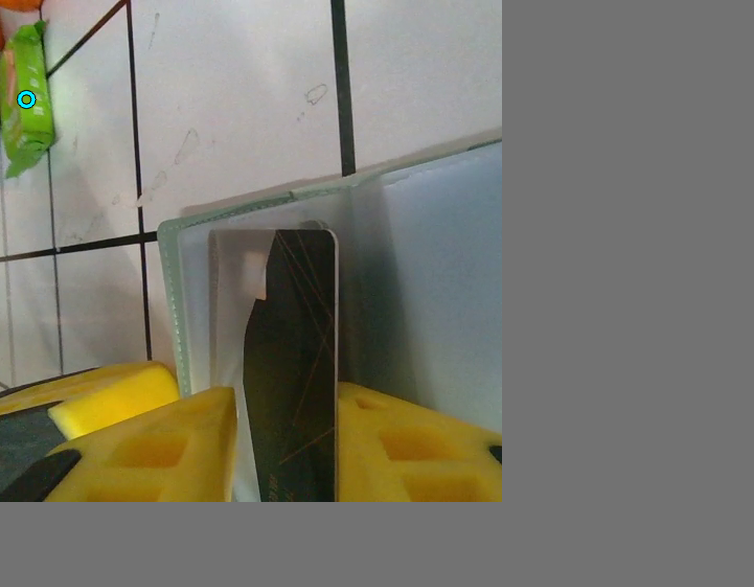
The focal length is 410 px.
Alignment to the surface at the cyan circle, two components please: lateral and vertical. left by 0.135 metres and up by 0.049 metres
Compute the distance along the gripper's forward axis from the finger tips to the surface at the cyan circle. approximately 0.167 metres
